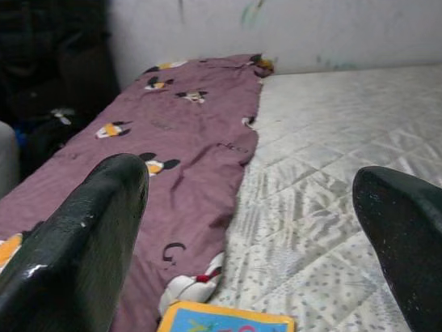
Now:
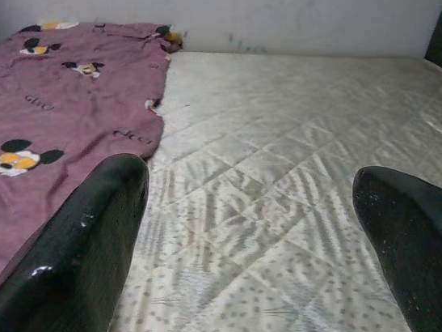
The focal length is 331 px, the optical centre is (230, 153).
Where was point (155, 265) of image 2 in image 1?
[252, 243]
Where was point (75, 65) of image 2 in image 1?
[185, 94]
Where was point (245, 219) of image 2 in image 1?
[329, 213]
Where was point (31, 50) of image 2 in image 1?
[153, 86]
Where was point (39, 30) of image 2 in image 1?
[157, 70]
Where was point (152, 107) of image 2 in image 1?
[248, 123]
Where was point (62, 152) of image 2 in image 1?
[179, 161]
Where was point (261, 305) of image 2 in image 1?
[341, 278]
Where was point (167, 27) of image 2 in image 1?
[259, 55]
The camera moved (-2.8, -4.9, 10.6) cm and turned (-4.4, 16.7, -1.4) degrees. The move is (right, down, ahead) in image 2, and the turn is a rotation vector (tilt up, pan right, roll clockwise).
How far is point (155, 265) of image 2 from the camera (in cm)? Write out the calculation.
In image 1: (252, 243)
Lens distortion: small
With the camera's turn undone = (252, 243) rotated by (4.4, -16.7, 1.4) degrees = (153, 217)
Shift in y = 217 - 265 = -48 px
Pixels from centre = 217 - 153 = 64 px
Depth = (focal length * move down - pixels from centre * move ahead) / shift = (331 * (-4.9) - 64 * 10.6) / (-48) = (-1621.9 - 678.4) / (-48) = -2300.3 / (-48) = 47.9 cm
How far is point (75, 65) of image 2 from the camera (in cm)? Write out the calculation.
In image 1: (185, 94)
Lens distortion: small
With the camera's turn undone = (185, 94) rotated by (4.4, -16.7, 1.4) degrees = (80, 58)
Shift in y = 58 - 65 = -7 px, too small to triangulate
Depth: about 102.1 cm
